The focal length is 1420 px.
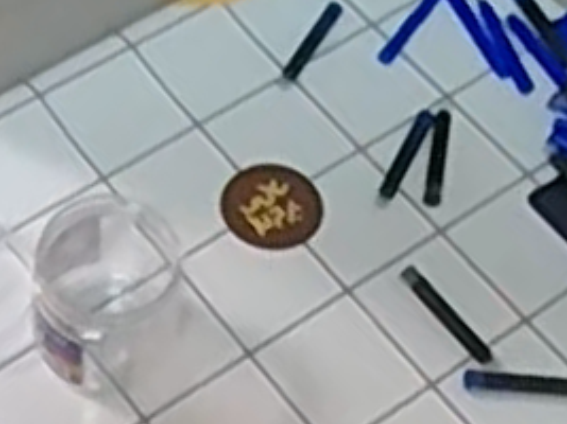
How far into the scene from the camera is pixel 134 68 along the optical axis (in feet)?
1.980

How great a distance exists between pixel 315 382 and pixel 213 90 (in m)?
0.138

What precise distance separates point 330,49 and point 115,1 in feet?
0.315

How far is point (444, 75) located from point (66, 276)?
0.641 feet

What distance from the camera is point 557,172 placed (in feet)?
1.997

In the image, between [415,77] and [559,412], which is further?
[415,77]

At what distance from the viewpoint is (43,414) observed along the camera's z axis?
515mm

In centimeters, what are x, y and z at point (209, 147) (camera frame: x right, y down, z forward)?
(-3.1, -2.7, 58.9)

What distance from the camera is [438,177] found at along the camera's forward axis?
1.961ft

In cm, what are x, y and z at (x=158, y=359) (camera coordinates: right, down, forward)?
(-4.7, 5.5, 53.3)

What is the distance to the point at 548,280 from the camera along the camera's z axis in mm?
582

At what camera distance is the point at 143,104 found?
0.593m

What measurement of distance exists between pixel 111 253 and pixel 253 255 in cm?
5.8

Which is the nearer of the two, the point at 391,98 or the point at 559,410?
the point at 559,410

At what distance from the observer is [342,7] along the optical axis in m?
0.639

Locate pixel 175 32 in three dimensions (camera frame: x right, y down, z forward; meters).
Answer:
(-0.047, -0.078, 0.617)

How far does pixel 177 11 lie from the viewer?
2.058ft

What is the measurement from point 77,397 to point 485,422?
5.93 inches

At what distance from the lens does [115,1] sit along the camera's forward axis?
2.006ft

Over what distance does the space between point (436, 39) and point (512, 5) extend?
0.041 meters
